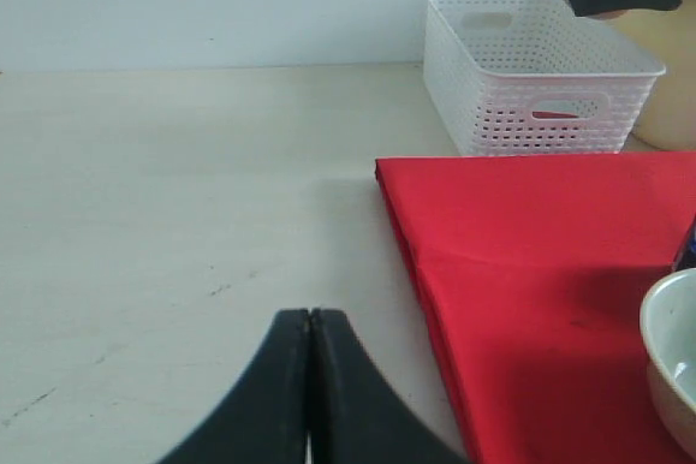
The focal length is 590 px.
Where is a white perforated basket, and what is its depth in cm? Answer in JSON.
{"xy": [525, 77], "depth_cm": 44.3}
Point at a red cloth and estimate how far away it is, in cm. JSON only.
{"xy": [534, 254], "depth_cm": 39.3}
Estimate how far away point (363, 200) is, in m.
0.465
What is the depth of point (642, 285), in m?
0.373
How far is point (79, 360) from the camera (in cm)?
33.5
